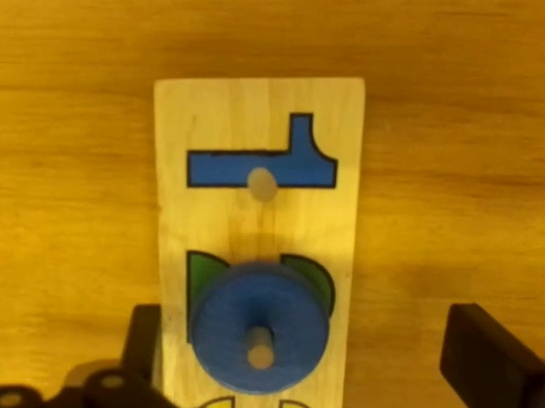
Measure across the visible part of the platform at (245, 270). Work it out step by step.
Physical span ≈ 5.6 cm
Opposite edges: (159, 270), (352, 270)
Span in the image = 352 - 159 = 193 px
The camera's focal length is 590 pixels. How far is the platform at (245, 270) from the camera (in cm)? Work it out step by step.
Depth = focal length × physical span / span in the image = 590 × 5.6 / 193 = 17.1 cm
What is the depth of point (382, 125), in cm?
16.1
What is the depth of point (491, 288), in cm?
17.5
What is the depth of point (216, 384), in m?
0.183
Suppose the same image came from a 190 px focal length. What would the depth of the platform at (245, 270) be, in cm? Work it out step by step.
Depth = focal length × physical span / span in the image = 190 × 5.6 / 193 = 5.5 cm
